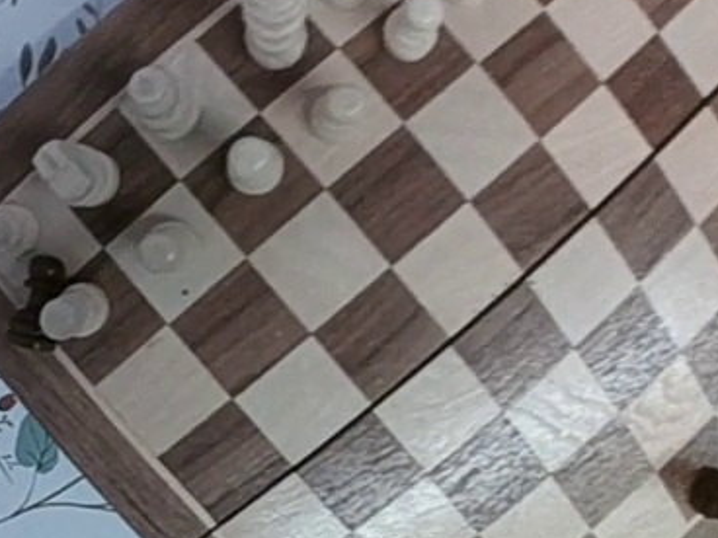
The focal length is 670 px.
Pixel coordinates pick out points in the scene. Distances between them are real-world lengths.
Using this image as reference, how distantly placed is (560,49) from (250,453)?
159mm

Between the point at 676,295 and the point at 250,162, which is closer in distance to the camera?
the point at 250,162

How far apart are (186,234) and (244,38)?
2.38 inches

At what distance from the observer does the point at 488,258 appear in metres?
0.200

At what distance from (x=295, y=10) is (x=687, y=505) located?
0.696ft

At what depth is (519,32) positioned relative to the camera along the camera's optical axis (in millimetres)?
197

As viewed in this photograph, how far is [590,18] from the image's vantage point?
0.199m

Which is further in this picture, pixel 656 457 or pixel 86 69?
pixel 656 457

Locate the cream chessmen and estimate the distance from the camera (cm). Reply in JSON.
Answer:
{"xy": [279, 6], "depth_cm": 14.3}

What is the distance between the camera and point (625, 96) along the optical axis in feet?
0.663

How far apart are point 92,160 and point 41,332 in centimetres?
5.2

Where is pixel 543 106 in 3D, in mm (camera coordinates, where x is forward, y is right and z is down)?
(199, 58, -50)

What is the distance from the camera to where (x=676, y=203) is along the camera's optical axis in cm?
20.7

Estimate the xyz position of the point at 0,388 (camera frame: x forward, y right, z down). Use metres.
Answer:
(0.209, -0.126, 0.043)

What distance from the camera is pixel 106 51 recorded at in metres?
0.183

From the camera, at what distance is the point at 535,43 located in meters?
0.198

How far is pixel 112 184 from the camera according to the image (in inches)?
7.11

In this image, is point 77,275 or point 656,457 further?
point 656,457
